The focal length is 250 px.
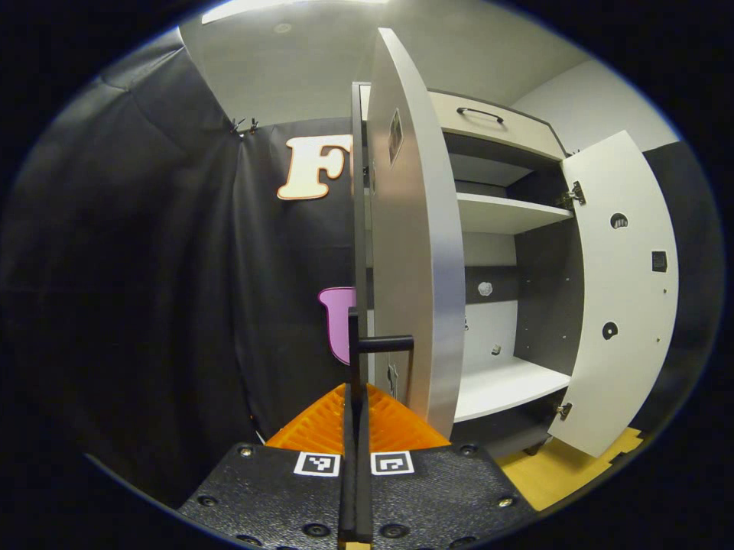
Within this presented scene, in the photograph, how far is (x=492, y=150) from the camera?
0.406 metres

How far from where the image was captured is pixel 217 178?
0.593 m

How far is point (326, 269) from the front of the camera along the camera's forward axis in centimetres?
72.0

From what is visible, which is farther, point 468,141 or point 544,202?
point 544,202

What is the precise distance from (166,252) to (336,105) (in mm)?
878

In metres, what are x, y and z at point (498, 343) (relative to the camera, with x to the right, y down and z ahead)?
(0.406, 0.235, 0.646)

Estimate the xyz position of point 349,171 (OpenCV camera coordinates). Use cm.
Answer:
(-5.2, -37.9, 72.2)

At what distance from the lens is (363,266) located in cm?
31.6

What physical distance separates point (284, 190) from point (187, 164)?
33.0cm

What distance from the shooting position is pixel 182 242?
452 mm

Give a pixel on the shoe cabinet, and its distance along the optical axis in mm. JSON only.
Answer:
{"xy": [505, 215], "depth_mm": 450}

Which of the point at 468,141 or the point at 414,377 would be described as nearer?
the point at 414,377

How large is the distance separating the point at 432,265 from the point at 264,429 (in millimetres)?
985

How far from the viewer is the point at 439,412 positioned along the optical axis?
0.093 m

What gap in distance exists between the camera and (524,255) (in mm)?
611

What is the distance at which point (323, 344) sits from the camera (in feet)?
2.356

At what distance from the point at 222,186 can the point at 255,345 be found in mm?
588

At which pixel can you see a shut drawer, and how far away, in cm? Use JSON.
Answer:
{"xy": [487, 125], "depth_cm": 35.6}
